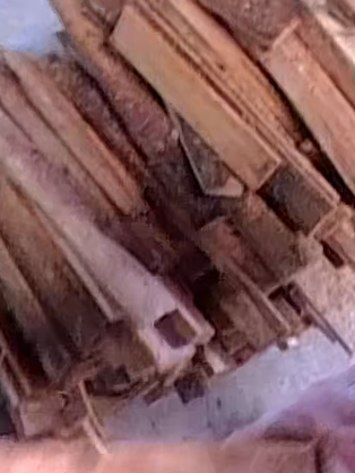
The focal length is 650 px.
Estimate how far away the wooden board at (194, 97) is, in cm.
88.1
